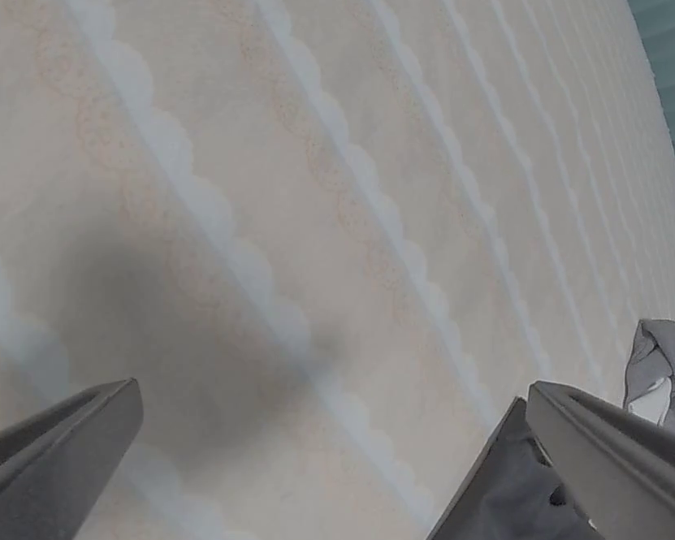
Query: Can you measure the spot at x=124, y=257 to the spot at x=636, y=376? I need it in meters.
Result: ~0.614 meters
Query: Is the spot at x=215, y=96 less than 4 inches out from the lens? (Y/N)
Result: N
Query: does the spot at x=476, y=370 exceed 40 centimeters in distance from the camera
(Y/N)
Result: N
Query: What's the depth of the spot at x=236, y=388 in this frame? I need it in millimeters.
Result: ~161 millimeters
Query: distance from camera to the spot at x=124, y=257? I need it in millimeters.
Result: ~133 millimeters
